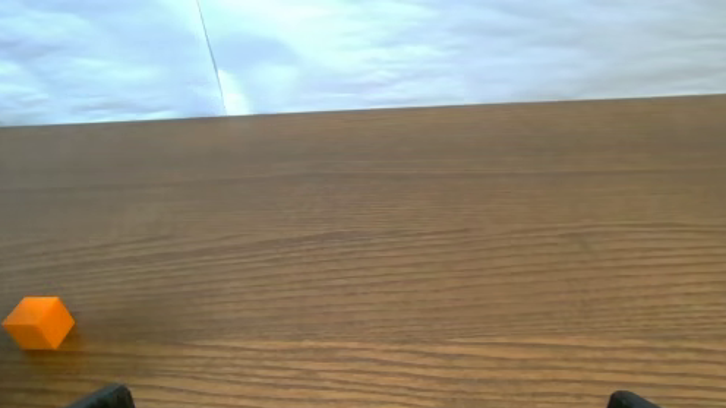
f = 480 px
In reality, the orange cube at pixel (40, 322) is 4 centimeters wide.
